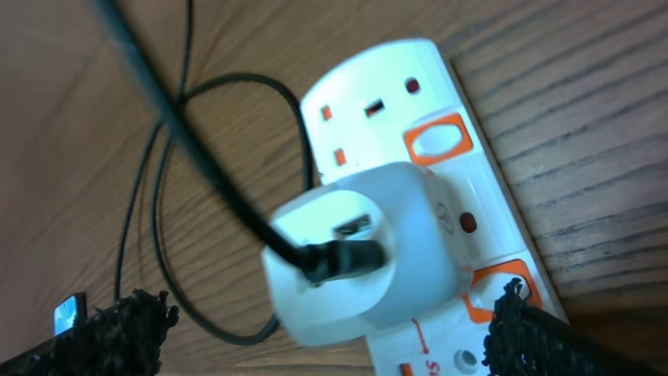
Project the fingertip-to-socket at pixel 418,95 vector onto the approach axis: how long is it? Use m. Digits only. 0.059
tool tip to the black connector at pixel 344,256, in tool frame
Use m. right: 0.004, then up: 0.024, then back: 0.007
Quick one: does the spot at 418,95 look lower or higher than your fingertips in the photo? higher
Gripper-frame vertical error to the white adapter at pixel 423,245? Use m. up: 0.020
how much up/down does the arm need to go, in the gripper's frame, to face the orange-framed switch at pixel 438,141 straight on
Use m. up: 0.035
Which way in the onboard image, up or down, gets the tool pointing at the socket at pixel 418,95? up
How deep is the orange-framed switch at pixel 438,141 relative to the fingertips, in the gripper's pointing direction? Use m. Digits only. 0.047
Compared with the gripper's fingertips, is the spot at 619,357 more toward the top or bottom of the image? bottom
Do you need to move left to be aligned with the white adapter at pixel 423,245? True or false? false
